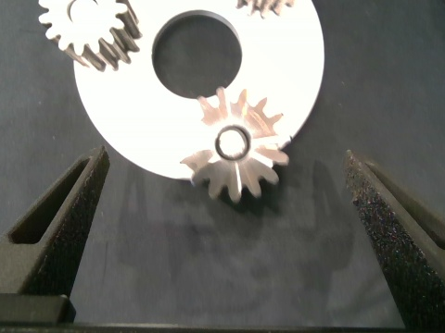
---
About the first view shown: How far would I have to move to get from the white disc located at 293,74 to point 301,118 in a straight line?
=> 2.6 centimeters
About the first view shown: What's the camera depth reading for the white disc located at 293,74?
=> 17.5 centimeters
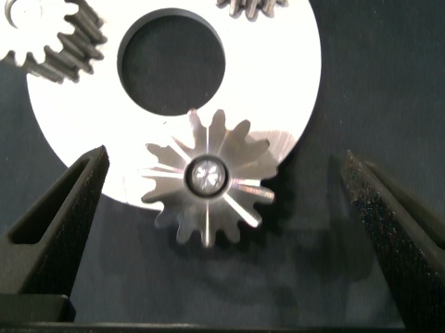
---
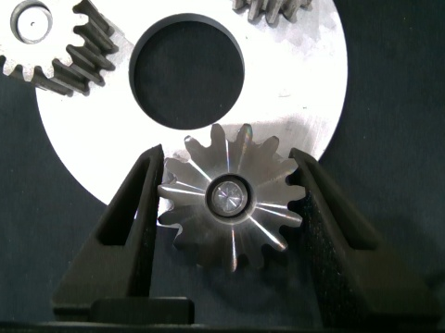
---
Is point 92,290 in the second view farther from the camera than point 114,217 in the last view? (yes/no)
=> yes
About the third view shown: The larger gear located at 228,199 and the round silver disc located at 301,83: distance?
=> 6.7 centimeters
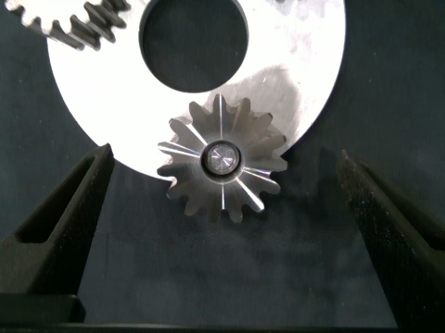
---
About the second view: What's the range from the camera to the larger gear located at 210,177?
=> 10.6 centimeters
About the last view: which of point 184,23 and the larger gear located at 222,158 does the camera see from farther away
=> point 184,23
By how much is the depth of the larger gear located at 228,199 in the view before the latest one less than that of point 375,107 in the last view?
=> 5.5 centimeters
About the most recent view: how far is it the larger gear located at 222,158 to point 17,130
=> 11.3 centimeters
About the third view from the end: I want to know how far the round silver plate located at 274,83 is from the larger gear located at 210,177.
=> 6.6 centimeters
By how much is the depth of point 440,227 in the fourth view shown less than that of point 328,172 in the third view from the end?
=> 6.1 centimeters
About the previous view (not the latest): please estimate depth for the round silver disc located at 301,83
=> 13.5 centimeters
